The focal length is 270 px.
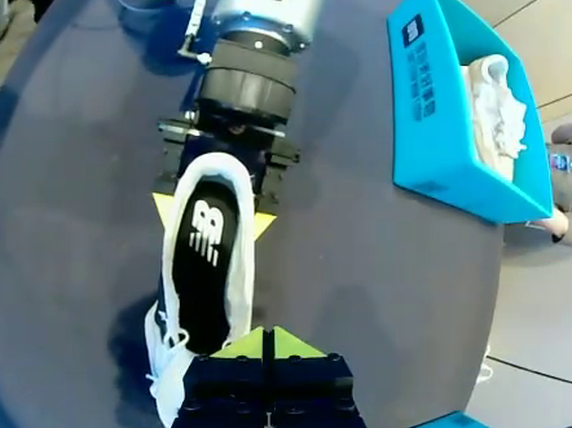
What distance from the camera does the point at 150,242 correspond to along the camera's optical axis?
27.1 centimetres

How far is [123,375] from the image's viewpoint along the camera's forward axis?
0.240 metres

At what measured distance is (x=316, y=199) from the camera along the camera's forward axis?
0.329 meters

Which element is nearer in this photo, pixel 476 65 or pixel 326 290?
pixel 326 290

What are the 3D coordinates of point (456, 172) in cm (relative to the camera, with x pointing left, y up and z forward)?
(-19.6, 5.0, 26.8)

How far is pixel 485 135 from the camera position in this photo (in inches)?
14.76

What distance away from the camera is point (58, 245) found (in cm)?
23.6

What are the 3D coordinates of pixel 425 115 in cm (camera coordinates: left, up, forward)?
(-18.5, 13.2, 31.2)

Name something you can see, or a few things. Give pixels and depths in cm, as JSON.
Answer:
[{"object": "white shoe", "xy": [206, 261], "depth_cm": 25.0}]

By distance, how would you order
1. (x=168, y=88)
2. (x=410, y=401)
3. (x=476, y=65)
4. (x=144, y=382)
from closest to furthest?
1. (x=144, y=382)
2. (x=168, y=88)
3. (x=410, y=401)
4. (x=476, y=65)

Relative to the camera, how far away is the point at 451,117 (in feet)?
0.866

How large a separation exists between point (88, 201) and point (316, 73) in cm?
34.2

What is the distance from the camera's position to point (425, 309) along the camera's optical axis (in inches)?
14.29

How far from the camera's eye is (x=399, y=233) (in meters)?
0.359

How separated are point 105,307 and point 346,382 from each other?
11.31 inches

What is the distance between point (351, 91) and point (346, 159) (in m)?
0.112

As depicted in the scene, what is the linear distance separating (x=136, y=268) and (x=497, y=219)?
0.585 m

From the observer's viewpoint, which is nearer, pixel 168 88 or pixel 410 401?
pixel 168 88
